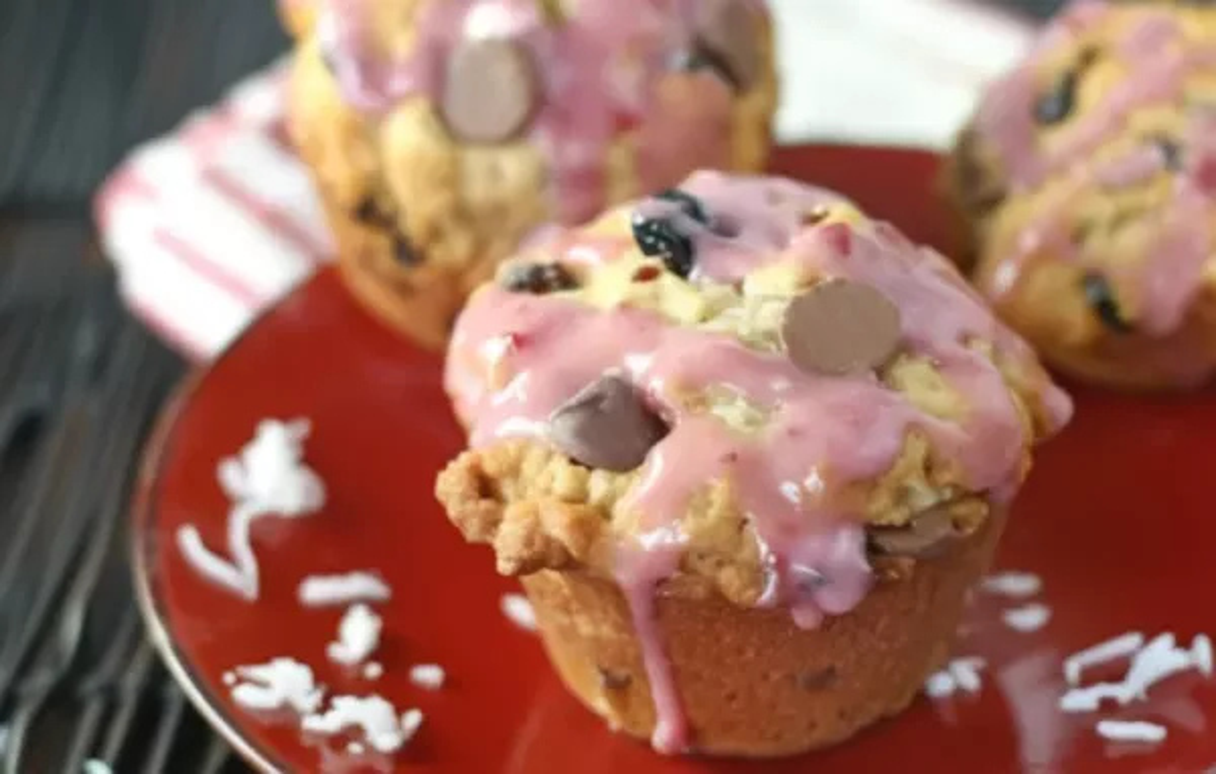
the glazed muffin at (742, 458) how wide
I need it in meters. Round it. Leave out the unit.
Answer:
0.07
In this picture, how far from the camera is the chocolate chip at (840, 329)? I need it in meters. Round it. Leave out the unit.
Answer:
0.33
